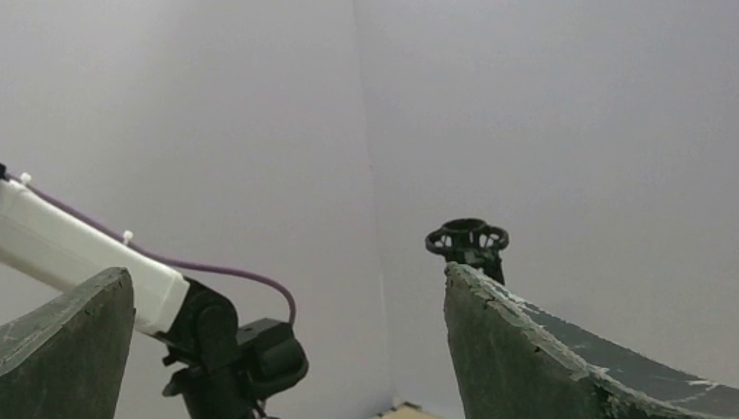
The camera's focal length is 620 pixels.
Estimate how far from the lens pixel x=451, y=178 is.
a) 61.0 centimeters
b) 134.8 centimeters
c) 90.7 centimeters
c)
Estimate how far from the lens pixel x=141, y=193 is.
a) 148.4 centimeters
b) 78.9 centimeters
b)
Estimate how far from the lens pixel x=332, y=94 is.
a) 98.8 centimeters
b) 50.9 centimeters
a)
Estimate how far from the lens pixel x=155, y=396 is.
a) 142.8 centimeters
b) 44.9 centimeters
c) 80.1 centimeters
c)
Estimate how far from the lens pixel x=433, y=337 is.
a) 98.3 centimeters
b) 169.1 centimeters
a)
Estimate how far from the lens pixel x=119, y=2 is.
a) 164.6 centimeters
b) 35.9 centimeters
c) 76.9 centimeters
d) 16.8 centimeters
c)
